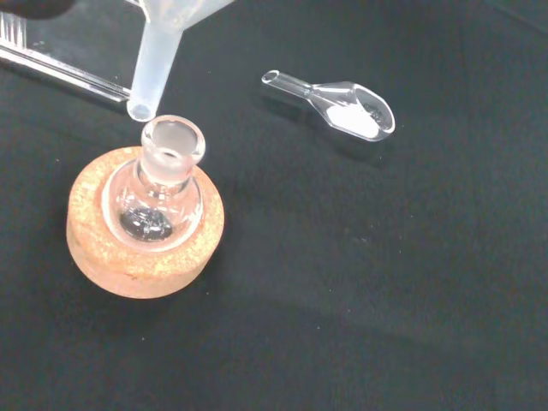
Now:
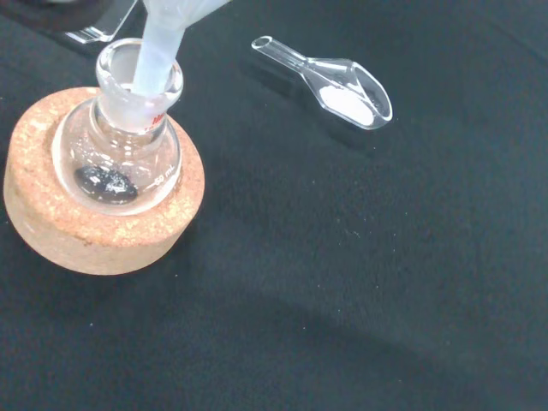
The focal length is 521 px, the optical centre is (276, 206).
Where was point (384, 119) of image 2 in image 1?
[387, 132]
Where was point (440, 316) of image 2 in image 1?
[444, 307]
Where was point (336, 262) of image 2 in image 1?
[345, 268]
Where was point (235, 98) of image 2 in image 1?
[250, 130]
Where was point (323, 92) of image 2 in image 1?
[329, 112]
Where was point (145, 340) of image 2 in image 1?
[186, 348]
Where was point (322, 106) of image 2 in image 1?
[329, 125]
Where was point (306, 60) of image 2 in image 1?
[311, 87]
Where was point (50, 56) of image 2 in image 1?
[93, 118]
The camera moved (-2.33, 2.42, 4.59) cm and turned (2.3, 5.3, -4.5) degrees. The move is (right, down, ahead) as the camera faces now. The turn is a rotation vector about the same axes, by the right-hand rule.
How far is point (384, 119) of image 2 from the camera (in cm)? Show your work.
In image 1: (387, 132)
Lens distortion: small
With the camera's turn undone = (387, 132) rotated by (-2.3, -5.3, 4.5) degrees = (342, 161)
Shift in x = 342 − 384 = -42 px
Pixels from centre = 342 − 276 = 66 px
Depth = (focal length × move right − pixels from centre × move ahead) ÷ shift = (521 × (-2.33) − 66 × 4.59) ÷ (-42) = (-1213.93 − 302.94) ÷ (-42) = -1516.87 ÷ (-42) = 36.1 cm
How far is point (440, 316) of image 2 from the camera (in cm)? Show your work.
In image 1: (444, 307)
Lens distortion: small
With the camera's turn undone = (444, 307) rotated by (-2.3, -5.3, 4.5) degrees = (384, 337)
Shift in x = 384 − 440 = -56 px
Pixels from centre = 384 − 276 = 108 px
Depth = (focal length × move right − pixels from centre × move ahead) ÷ shift = (521 × (-2.33) − 108 × 4.59) ÷ (-56) = (-1213.93 − 495.72) ÷ (-56) = -1709.65 ÷ (-56) = 30.5 cm
